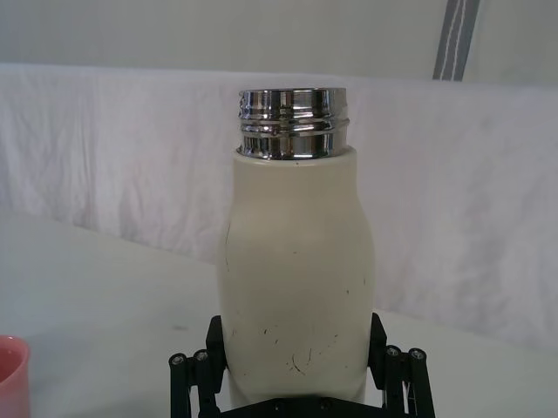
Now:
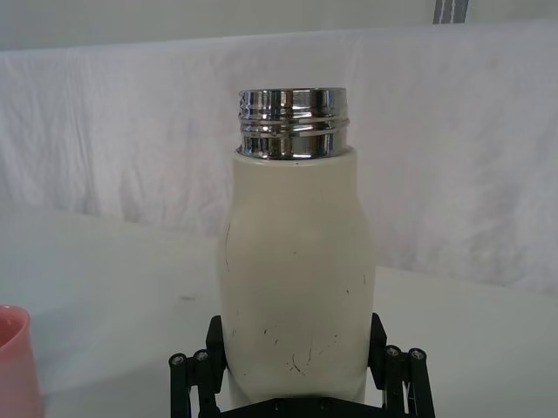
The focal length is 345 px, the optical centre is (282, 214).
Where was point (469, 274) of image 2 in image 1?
[454, 320]
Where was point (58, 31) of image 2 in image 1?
[73, 45]
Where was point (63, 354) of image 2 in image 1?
[54, 382]
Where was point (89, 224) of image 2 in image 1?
[86, 238]
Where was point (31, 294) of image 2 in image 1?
[26, 313]
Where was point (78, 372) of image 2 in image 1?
[67, 402]
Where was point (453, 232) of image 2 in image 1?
[442, 277]
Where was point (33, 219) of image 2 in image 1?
[31, 228]
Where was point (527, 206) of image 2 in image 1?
[512, 260]
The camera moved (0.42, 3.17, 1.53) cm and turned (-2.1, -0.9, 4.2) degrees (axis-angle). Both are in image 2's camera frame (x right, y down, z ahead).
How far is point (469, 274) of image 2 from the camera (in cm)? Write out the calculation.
In image 1: (454, 320)
Lens distortion: small
With the camera's turn undone = (454, 320) rotated by (2.1, 0.9, -4.2) degrees = (466, 294)
Shift in y = 294 - 274 = 20 px
Pixels from centre = 294 - 214 = 80 px
Depth = (focal length * move down - pixels from centre * move ahead) / shift = (345 * 3.17 - 80 * 1.53) / 20 = (1093.65 - 122.4) / 20 = 971.25 / 20 = 48.6 cm
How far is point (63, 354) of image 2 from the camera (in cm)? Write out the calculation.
In image 1: (54, 382)
Lens distortion: small
With the camera's turn undone = (54, 382) rotated by (2.1, 0.9, -4.2) degrees = (78, 381)
Shift in y = 381 - 354 = 27 px
Pixels from centre = 381 - 214 = 167 px
Depth = (focal length * move down - pixels from centre * move ahead) / shift = (345 * 3.17 - 167 * 1.53) / 27 = (1093.65 - 255.51) / 27 = 838.14 / 27 = 31.0 cm
